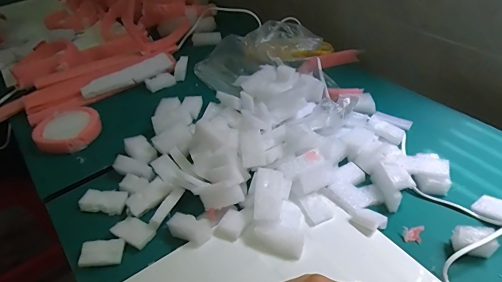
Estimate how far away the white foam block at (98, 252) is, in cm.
43.2
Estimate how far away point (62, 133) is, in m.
0.592
